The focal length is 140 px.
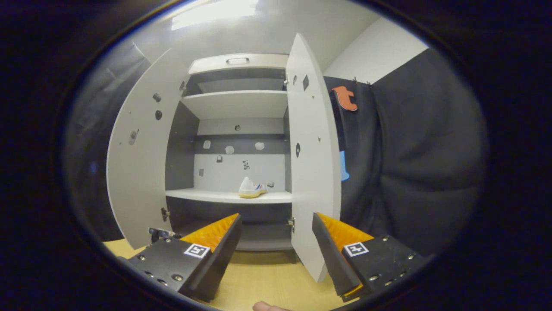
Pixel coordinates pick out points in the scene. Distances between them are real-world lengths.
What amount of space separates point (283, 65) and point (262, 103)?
0.780 feet

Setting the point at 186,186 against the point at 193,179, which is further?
the point at 193,179

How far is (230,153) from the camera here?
2.334 feet

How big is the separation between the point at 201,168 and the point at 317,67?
0.735m

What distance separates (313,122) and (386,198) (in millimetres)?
1012

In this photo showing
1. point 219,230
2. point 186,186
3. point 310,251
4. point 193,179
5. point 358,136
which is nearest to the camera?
point 219,230

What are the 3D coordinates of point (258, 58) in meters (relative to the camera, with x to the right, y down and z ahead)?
(-0.093, -0.573, 0.515)

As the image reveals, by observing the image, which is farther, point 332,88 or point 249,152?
point 332,88

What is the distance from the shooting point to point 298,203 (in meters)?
0.343

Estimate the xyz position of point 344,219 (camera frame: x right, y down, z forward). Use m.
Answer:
(0.487, 0.496, 0.821)

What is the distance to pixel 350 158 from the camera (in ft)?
2.794

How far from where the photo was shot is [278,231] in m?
0.486

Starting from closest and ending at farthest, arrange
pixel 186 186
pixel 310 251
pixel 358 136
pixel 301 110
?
pixel 310 251 < pixel 301 110 < pixel 186 186 < pixel 358 136

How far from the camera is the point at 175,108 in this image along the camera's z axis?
418 millimetres

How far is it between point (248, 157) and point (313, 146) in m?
0.516

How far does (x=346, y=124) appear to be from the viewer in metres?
0.879

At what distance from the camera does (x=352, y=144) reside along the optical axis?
862 millimetres

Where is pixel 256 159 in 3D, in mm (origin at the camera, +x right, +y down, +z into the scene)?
(-104, 5, 719)

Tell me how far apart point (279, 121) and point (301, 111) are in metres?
0.461

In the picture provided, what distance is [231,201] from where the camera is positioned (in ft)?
1.292

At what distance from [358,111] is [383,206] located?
87.6 centimetres

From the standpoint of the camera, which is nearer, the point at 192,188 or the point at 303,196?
the point at 303,196

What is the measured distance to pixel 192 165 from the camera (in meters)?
0.654
